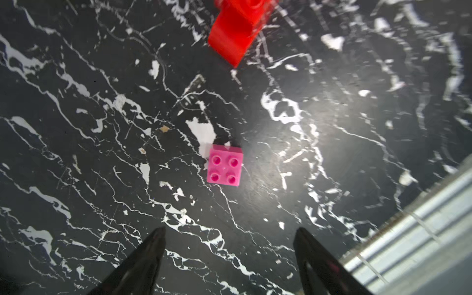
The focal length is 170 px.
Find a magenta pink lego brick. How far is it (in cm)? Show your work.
Pixel: (225, 161)
Opposite edges: (208, 163), (241, 167)
Apparent size = √((241 − 208)² + (167 − 163)²) = 33 px
Real size ≈ 3.1 cm
Depth = focal length × real size / apparent size = 170 × 3.1 / 33 = 16.0 cm
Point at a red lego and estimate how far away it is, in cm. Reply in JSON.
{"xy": [246, 15], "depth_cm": 9.4}
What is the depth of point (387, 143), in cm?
17.0
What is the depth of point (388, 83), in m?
0.156
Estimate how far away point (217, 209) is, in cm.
19.0
